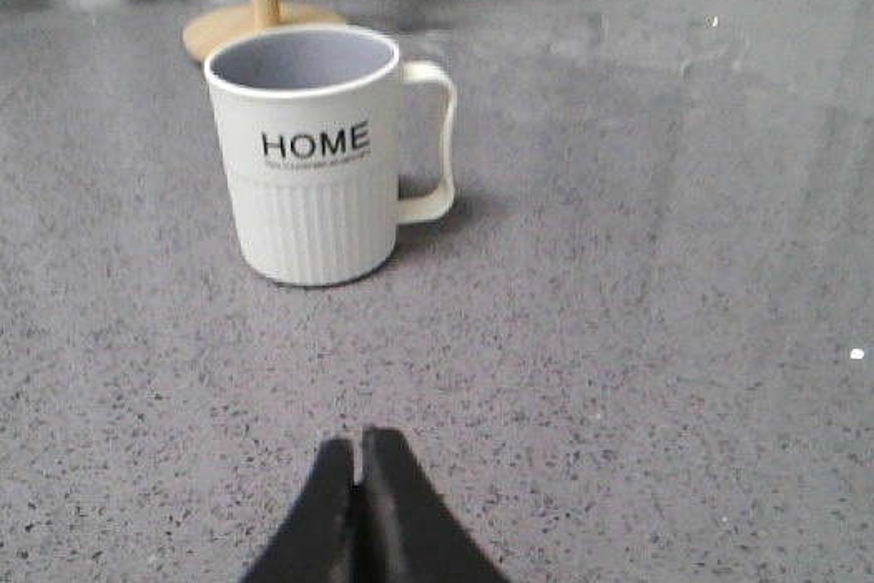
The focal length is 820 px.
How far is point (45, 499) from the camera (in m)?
0.28
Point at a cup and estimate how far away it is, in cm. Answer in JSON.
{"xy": [304, 95], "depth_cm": 31.2}
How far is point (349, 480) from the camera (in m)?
0.10
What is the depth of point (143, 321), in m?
0.36
